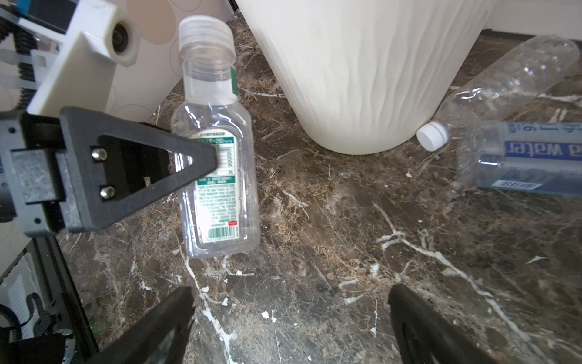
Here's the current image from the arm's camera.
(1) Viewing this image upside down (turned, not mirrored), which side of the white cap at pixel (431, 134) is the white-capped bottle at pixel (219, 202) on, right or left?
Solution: right
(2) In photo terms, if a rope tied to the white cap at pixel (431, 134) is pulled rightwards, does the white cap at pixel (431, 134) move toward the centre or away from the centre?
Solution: away from the centre
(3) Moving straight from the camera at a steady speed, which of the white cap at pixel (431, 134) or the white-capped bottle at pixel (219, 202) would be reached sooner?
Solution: the white-capped bottle
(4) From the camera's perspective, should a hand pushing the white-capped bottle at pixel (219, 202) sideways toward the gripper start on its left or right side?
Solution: left
